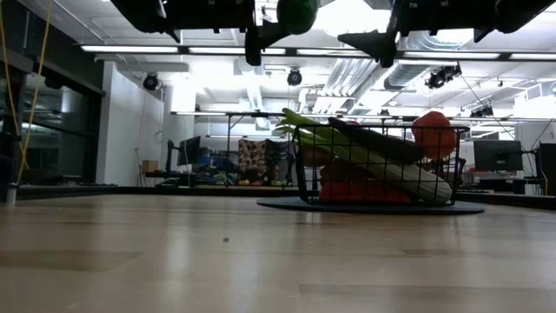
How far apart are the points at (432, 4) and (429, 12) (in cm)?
1.0
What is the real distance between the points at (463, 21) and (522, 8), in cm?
7.1
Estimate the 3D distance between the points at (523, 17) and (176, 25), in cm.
50.8
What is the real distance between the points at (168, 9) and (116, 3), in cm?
7.8
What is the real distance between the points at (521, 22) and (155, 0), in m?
0.539
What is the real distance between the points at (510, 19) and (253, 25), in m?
0.385
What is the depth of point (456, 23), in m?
0.419
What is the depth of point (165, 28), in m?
0.442
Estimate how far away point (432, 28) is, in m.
0.429
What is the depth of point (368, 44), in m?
0.475
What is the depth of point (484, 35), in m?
0.413
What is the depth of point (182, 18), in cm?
43.8
